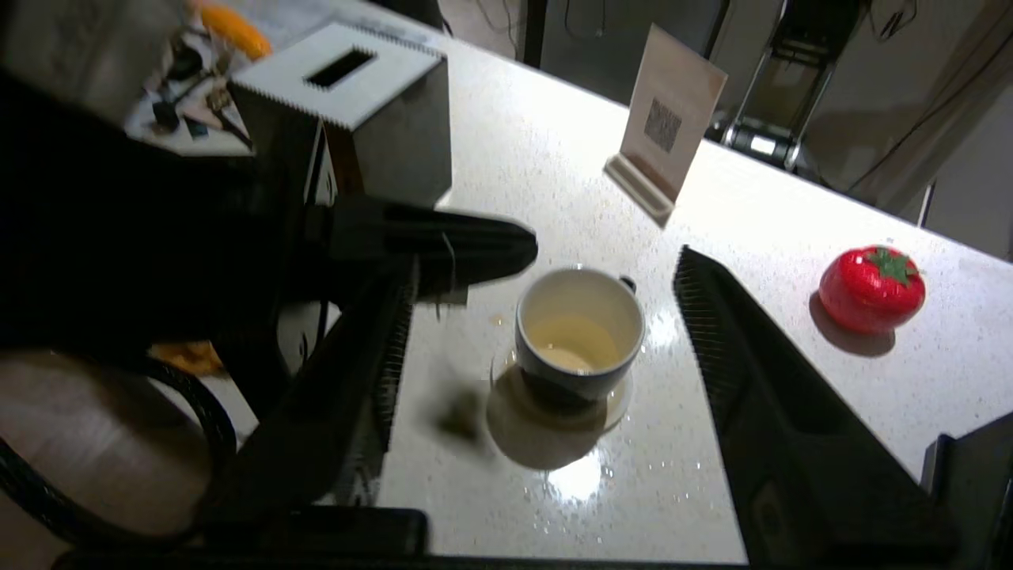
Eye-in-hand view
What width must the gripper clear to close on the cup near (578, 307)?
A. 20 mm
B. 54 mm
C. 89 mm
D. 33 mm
C
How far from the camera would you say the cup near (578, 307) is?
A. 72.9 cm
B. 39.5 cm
B
